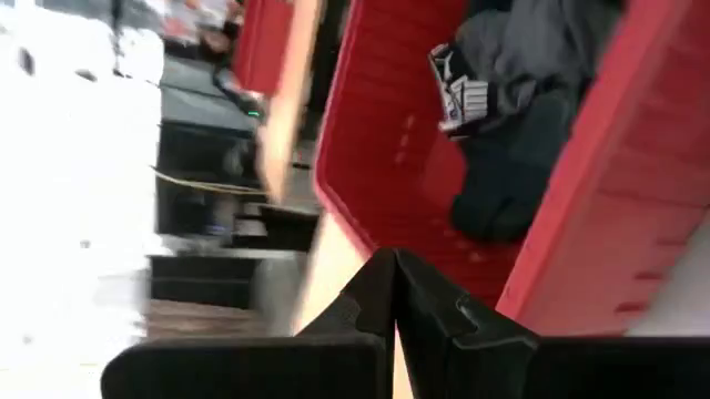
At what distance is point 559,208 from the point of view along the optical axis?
19.5cm

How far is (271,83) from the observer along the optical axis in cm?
217.0

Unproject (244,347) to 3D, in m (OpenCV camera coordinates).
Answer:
(-0.011, 0.014, 0.036)

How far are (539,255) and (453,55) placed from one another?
1.114 feet

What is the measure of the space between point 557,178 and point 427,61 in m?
0.407

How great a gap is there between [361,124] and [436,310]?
50.7 centimetres

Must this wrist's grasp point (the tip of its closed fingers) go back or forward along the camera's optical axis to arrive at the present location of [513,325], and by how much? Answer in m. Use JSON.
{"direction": "back", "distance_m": 0.048}

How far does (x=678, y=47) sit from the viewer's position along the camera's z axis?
0.178 metres

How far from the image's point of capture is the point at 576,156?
0.620 feet

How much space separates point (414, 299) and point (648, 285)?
11.67 inches

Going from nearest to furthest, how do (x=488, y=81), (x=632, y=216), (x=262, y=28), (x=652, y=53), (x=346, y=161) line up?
(x=652, y=53), (x=632, y=216), (x=488, y=81), (x=346, y=161), (x=262, y=28)

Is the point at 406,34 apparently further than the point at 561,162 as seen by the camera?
Yes

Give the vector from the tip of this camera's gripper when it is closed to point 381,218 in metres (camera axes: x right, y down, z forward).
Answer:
(0.019, 0.001, 0.341)

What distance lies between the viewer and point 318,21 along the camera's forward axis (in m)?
1.735

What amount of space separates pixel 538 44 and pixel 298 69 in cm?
169.6

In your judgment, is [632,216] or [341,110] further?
[341,110]

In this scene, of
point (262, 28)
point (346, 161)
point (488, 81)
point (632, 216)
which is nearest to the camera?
point (632, 216)

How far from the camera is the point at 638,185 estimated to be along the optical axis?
0.707 ft

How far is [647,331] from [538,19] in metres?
0.317

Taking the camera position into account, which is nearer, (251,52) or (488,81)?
(488,81)

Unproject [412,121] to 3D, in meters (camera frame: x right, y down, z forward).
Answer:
(0.086, -0.130, 0.573)

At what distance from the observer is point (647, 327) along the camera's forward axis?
0.338 meters

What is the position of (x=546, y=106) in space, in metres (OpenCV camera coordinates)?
(0.181, -0.092, 0.343)

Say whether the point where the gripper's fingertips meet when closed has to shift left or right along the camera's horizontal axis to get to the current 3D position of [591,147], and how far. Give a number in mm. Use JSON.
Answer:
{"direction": "right", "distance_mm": 109}

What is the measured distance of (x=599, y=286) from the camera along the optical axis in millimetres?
246

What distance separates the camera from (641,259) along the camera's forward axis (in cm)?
25.4

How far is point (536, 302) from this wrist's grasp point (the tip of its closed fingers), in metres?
0.147
